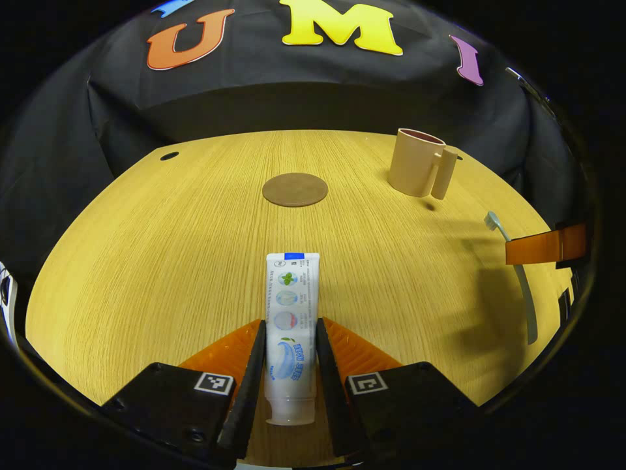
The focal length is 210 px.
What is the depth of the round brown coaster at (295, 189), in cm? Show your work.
Actual span ≈ 8.4 cm
Edges: (262, 189), (328, 189)
Span in the image = 328 - 262 = 66 px
Depth = focal length × actual span / span in the image = 210 × 8.4 / 66 = 26.7 cm
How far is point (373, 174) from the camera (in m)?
0.291
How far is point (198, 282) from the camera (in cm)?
15.9
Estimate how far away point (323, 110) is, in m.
0.439
